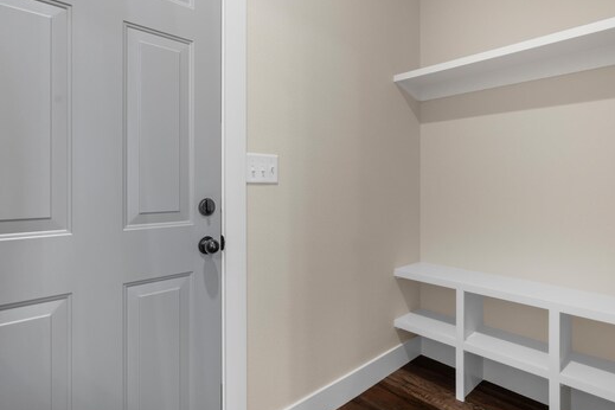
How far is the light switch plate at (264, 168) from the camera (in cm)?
149.2
